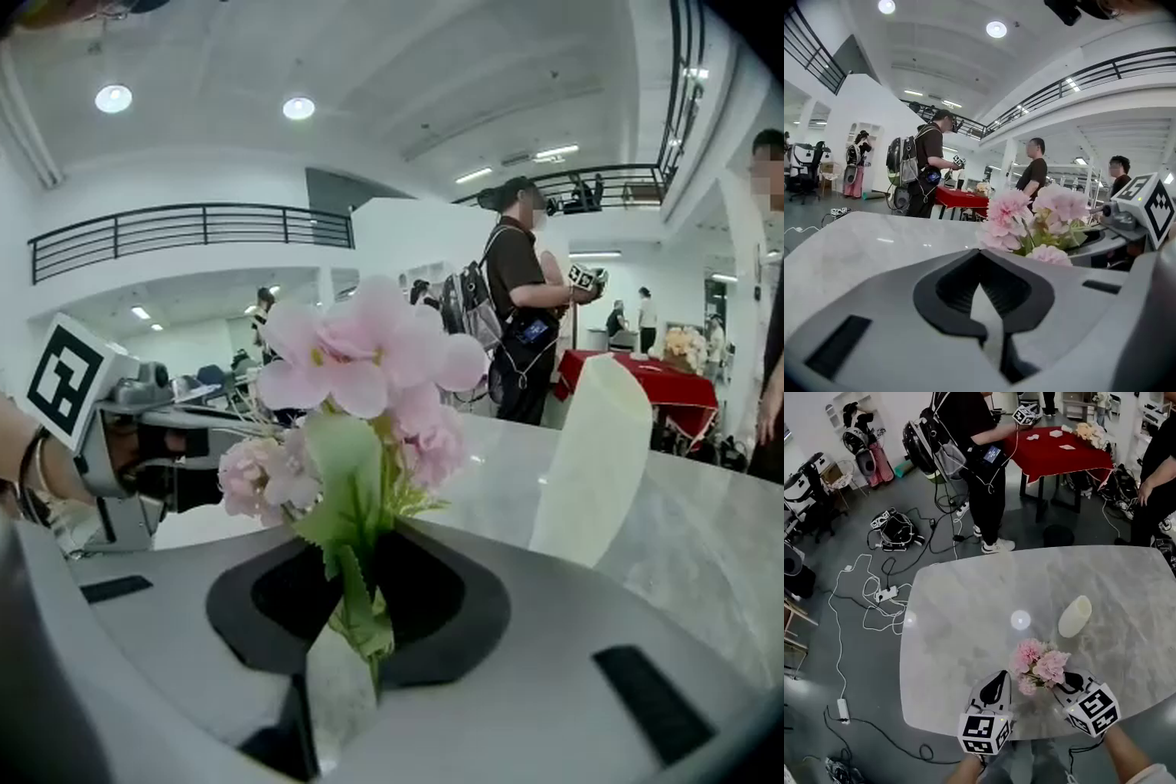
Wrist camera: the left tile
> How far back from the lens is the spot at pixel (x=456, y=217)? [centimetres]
Roughly 293.2 cm.
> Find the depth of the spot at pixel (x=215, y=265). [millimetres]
Maybe 2919 mm.
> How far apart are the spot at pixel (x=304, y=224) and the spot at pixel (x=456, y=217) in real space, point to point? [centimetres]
I get 298.1 cm.
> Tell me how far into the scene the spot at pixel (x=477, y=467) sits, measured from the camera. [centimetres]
Somewhere near 38.2 cm.
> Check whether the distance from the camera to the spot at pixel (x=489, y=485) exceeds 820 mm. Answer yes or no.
No.
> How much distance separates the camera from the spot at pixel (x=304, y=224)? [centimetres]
388.1 cm, roughly.
